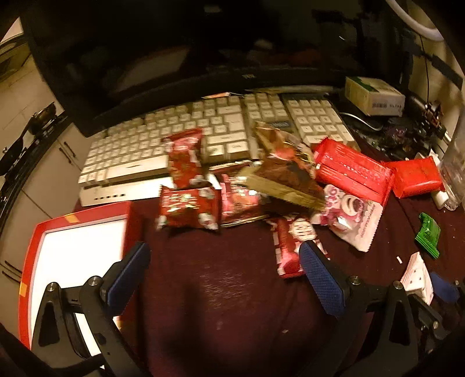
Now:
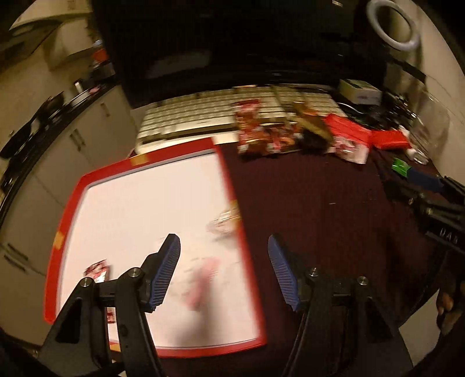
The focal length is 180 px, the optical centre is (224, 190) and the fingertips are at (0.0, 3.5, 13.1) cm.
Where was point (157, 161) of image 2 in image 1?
[82, 221]
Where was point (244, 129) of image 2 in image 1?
[177, 180]
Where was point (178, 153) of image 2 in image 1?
[96, 216]
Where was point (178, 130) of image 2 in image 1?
[109, 177]
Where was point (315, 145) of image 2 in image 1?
[291, 211]
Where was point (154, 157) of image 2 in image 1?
[80, 217]
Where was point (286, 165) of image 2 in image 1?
[231, 249]
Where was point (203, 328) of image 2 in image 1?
out of view
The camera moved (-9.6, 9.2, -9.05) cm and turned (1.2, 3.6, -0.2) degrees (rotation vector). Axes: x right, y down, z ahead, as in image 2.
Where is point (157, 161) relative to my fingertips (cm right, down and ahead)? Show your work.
Match in image 1: (82, 221)
Lens distortion: too large to triangulate
Depth by eye ≈ 26.8 cm
Right of the camera ≈ -10.5 cm
Down from the camera ≈ -4.7 cm
From the fingertips = (right, down, depth) − fingertips = (-10.5, -4.7, 26.8) − (0.0, 3.5, 13.1) = (-10.5, -8.2, 13.7) cm
Would closing now pinch that exact spot? no
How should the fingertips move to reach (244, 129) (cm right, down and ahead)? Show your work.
Match in image 1: (177, 180)
Lens distortion: small
Without the rotation = (177, 180) rotated by (-1.2, -3.6, 0.2) degrees = (165, 183)
Shift in x = 165 − 244 = -79 px
Pixels from centre = 165 − 224 = -59 px
Depth = (focal length × move right − pixels from centre × move ahead) / shift = (180 × (-9.6) − (-59) × (-9.05)) / (-79) = (-1728 − 533.95) / (-79) = -2261.95 / (-79) = 28.6 cm
Right of the camera ≈ 3.5 cm
Down from the camera ≈ -10.2 cm
From the fingertips = (right, down, depth) − fingertips = (3.5, -10.2, 28.6) − (0.0, 3.5, 13.1) = (3.5, -13.7, 15.5) cm
Would closing now pinch that exact spot? no
